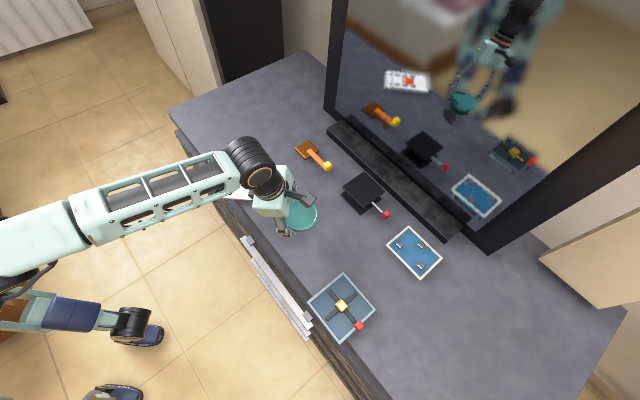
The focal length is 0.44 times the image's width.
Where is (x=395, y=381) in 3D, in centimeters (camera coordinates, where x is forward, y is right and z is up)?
(65.5, 16.9, -40.7)

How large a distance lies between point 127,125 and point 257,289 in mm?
1472

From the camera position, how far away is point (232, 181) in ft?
1.458

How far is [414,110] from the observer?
2.375 ft

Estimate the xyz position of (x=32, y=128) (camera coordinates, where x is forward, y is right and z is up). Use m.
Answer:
(1.934, -1.904, 0.474)

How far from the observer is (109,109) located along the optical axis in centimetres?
205.6

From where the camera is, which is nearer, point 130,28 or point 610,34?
point 610,34

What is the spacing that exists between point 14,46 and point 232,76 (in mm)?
2040

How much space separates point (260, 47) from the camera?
147.6 centimetres

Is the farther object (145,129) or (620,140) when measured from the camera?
(145,129)

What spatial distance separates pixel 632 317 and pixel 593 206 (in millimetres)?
481

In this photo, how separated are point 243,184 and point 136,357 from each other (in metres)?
1.333

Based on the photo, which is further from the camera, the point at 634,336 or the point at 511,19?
the point at 634,336

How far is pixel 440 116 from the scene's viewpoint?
0.674m

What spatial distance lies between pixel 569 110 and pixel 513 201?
0.228 metres

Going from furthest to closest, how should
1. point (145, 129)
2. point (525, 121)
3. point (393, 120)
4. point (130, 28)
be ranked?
point (130, 28), point (145, 129), point (393, 120), point (525, 121)

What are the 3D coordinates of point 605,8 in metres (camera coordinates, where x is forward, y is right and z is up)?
(0.382, 0.373, 0.250)

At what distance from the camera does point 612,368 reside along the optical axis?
1.255m

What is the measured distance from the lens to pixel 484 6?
487 millimetres

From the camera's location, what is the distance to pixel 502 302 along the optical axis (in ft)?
2.483

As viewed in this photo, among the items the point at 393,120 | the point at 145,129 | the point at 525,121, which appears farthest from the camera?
the point at 145,129

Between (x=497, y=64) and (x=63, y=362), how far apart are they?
75.02 inches

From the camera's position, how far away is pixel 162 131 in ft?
6.505
